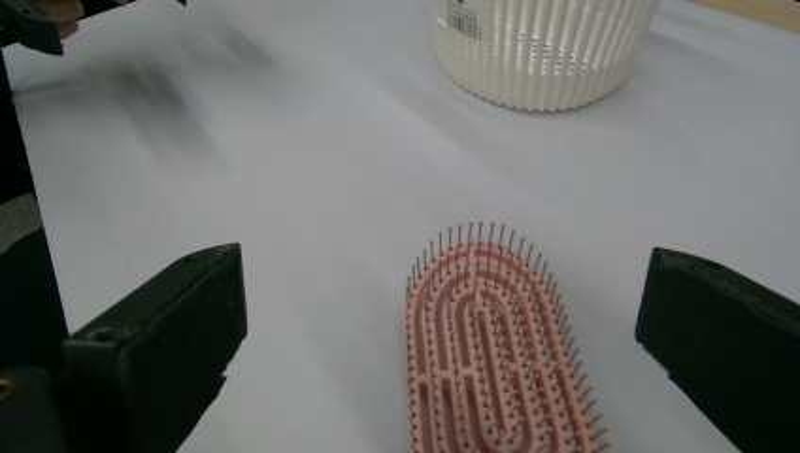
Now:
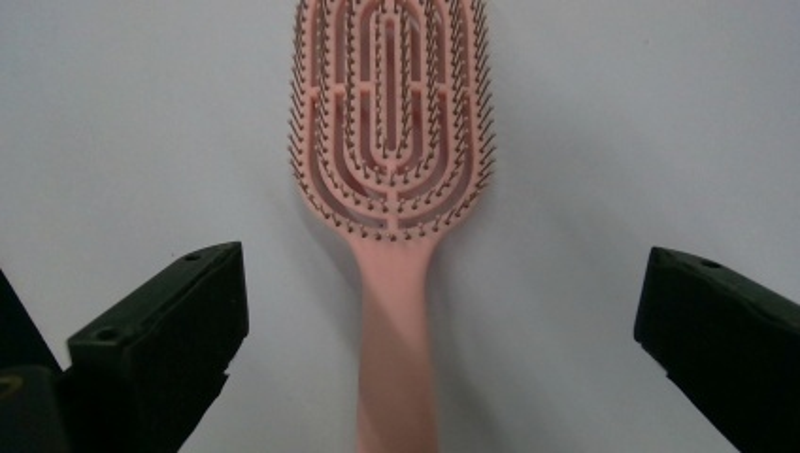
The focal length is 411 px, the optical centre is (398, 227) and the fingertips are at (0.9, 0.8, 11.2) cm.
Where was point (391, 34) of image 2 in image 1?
[483, 324]
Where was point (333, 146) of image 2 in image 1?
[445, 429]
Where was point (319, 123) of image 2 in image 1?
[431, 408]
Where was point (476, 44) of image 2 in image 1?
[557, 321]
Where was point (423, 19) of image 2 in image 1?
[508, 308]
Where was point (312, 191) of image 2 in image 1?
out of view
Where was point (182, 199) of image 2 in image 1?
out of view
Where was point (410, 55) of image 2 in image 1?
[503, 339]
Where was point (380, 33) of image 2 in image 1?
[473, 323]
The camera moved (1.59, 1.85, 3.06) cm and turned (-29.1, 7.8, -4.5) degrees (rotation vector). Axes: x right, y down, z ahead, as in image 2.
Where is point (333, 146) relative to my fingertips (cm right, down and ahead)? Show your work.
Match in image 1: (445, 429)
Lens distortion: small
Corrected for the turn = (445, 429) rotated by (29.1, -7.8, 4.5) degrees = (379, 206)
Parallax in y = 206 - 146 = 60 px
Pixels from centre = 206 - 227 = -21 px
Depth = (focal length × move down - pixels from centre × move ahead) / parallax = (411 × 1.85 - (-21) × 3.06) / 60 = (760.35 - (-64.26)) / 60 = 824.61 / 60 = 13.7 cm
Right of the camera = (x - centre x) × depth / focal length = (333 - 398) × 13.7 / 411 = -2.2 cm
Down from the camera = (y - centre y) × depth / focal length = (146 - 227) × 13.7 / 411 = -2.7 cm
From the fingertips = (right, down, depth) - fingertips = (-2.2, -2.7, 13.7) - (0.9, 0.8, 11.2) = (-3.1, -3.5, 2.5) cm
If I closed now, would that point be between the fingertips? no
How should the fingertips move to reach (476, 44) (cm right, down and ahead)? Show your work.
Match in image 1: (557, 321)
Lens distortion: small
Corrected for the turn = (557, 321) rotated by (29.1, -7.8, 4.5) degrees = (496, 118)
Parallax in y = 118 - 44 = 74 px
Pixels from centre = 118 - 227 = -109 px
Depth = (focal length × move down - pixels from centre × move ahead) / parallax = (411 × 1.85 - (-109) × 3.06) / 74 = (760.35 - (-333.54)) / 74 = 1093.89 / 74 = 14.8 cm
Right of the camera = (x - centre x) × depth / focal length = (476 - 398) × 14.8 / 411 = 2.8 cm
Down from the camera = (y - centre y) × depth / focal length = (44 - 227) × 14.8 / 411 = -6.6 cm
From the fingertips = (right, down, depth) - fingertips = (2.8, -6.6, 14.8) - (0.9, 0.8, 11.2) = (1.9, -7.4, 3.6) cm
If I closed now, would that point be between the fingertips? no
